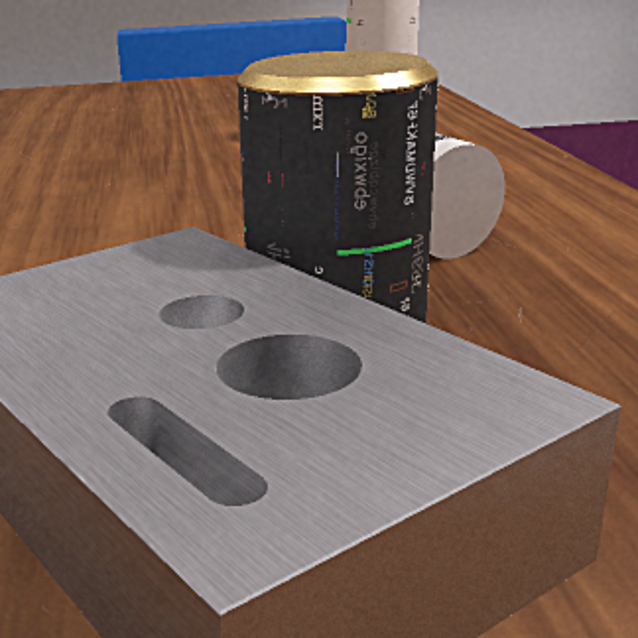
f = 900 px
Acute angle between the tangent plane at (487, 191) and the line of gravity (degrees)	0 degrees
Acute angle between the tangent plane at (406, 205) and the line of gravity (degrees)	0 degrees
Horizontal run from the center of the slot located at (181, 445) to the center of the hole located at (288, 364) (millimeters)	49mm
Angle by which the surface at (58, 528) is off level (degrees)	90 degrees
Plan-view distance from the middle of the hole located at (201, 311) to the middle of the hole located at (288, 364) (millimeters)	48mm
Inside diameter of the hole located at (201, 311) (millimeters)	27mm
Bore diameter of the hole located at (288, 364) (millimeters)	40mm
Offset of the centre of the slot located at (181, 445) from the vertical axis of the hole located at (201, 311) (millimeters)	81mm
